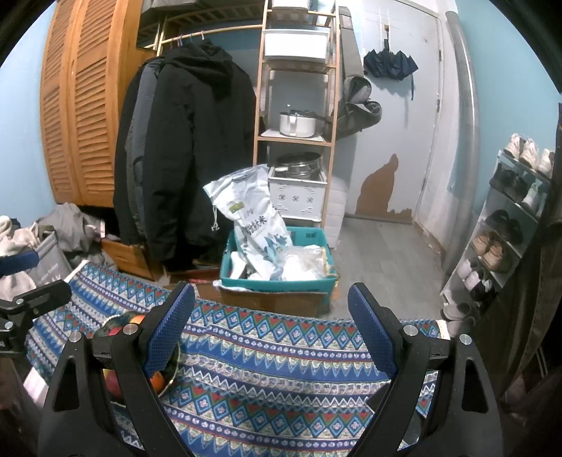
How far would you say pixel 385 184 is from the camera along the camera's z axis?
1550 millimetres

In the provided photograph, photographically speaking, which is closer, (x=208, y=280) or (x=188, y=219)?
(x=188, y=219)

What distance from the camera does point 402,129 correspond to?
1.299 meters

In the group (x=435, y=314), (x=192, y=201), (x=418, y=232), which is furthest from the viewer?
(x=418, y=232)

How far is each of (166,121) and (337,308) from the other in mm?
1028

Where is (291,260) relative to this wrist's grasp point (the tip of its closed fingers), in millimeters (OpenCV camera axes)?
(61, 67, 539)

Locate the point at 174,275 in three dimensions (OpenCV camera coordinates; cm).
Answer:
(-47.0, 23.0, 95.1)

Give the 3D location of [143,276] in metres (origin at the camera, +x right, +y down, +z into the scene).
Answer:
(-0.681, 0.261, 0.984)

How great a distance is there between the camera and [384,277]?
1120 mm

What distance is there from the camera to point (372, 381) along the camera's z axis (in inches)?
13.33

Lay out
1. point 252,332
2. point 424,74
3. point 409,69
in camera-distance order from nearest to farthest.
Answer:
1. point 252,332
2. point 409,69
3. point 424,74

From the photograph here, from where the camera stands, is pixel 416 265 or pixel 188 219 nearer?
pixel 188 219

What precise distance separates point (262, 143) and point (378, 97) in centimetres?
99.2

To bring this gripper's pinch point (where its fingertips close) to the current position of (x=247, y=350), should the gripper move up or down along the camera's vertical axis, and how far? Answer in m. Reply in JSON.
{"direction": "down", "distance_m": 0.222}

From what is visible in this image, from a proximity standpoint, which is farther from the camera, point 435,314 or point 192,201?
point 435,314

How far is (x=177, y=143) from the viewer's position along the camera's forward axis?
0.582 metres

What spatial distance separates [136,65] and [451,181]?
6.643 feet

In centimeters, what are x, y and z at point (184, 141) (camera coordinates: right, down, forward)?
(-26.6, -26.3, 59.2)

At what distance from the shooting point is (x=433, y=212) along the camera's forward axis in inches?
56.04

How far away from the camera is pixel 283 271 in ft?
2.160

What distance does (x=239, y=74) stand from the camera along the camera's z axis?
2.539 feet

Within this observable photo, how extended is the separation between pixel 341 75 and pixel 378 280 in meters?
1.055

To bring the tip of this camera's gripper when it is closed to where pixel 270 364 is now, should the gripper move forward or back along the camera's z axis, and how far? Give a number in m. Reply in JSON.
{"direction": "forward", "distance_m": 0.254}

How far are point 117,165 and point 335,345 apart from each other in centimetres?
88.4

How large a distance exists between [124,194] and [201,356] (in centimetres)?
62.4

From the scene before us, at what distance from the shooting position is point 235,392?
31.8cm

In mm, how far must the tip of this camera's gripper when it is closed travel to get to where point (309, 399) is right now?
360
